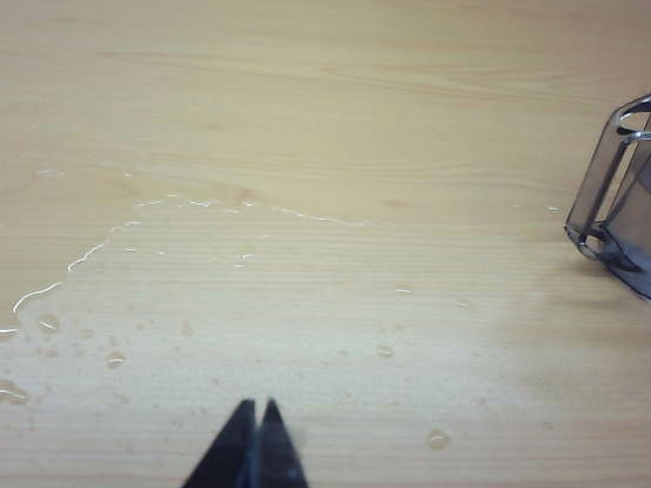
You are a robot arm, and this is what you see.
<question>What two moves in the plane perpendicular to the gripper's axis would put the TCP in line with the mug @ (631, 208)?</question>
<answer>right: 6.9 in, down: 2.2 in</answer>
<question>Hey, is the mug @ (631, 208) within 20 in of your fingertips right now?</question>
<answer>yep</answer>
